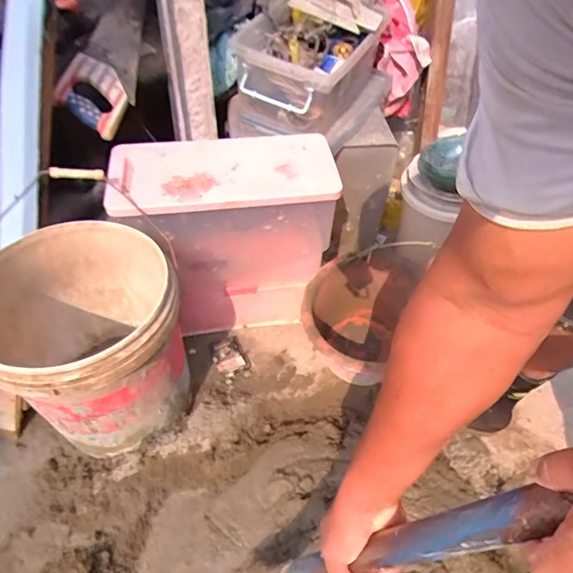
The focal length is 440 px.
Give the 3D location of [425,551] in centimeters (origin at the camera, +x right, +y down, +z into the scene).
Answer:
(12.0, 23.0, 36.7)

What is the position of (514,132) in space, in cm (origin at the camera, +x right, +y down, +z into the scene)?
(12.1, -8.1, 23.5)

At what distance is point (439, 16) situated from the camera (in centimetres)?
106.8

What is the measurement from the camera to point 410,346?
0.362 meters

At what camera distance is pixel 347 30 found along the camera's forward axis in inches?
35.92

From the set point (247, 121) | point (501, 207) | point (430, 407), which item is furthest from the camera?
point (247, 121)

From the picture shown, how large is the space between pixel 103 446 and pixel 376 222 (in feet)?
2.685

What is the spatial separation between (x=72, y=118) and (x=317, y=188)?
509mm

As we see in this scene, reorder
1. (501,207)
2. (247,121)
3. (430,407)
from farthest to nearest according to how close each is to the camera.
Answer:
1. (247,121)
2. (430,407)
3. (501,207)

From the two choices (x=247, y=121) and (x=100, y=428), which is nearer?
(x=100, y=428)

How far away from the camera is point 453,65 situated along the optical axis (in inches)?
53.91

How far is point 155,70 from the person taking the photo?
3.139 feet

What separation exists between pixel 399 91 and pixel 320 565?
1.032 meters

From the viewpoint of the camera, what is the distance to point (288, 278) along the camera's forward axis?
0.964 meters

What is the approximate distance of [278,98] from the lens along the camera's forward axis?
0.872 metres

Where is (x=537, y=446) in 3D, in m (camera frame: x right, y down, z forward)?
(0.523, 0.332, 0.886)

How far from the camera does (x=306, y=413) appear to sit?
92.8cm

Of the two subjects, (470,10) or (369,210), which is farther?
(470,10)

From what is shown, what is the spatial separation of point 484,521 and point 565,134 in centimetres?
27.2

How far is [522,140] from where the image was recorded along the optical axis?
0.763 feet

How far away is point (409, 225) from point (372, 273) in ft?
1.185

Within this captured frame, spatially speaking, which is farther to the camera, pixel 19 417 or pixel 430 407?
pixel 19 417

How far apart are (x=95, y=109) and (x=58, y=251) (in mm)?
266
